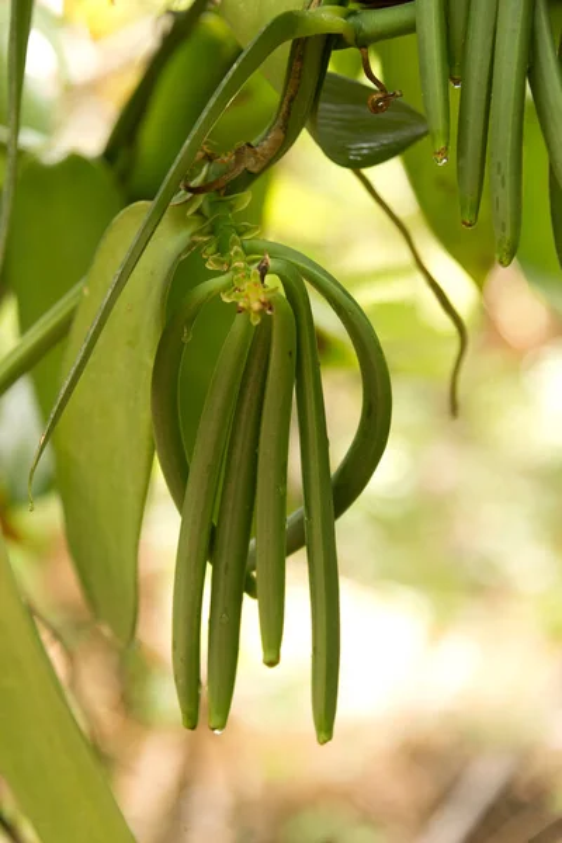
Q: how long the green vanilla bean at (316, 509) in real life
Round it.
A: approximately 6 inches
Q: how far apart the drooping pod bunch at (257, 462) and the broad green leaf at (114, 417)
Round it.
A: approximately 3 inches
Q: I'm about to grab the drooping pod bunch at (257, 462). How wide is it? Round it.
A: approximately 3 inches
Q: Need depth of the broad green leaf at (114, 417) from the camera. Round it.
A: approximately 21 inches
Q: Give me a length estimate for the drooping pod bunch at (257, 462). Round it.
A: approximately 7 inches
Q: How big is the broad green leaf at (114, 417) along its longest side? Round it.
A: approximately 6 inches
